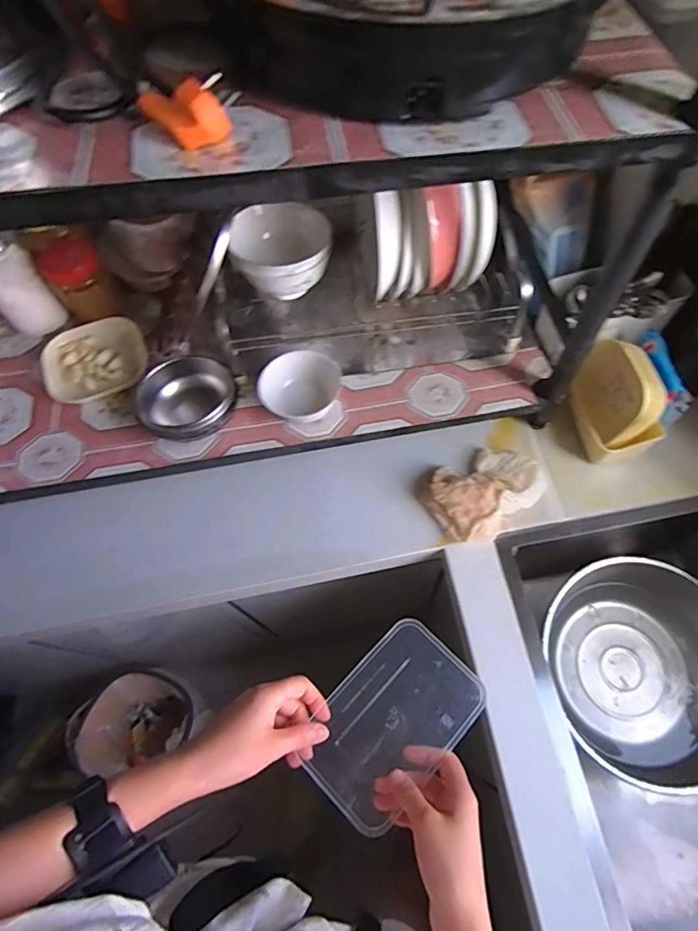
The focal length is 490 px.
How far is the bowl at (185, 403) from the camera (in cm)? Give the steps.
Endpoints: (134, 397), (237, 397)
Real size ≈ 13.8 cm
Size in pixels = 237 − 134 = 103 px
Depth = focal length × real size / size in pixels = 490 × 13.8 / 103 = 65.7 cm
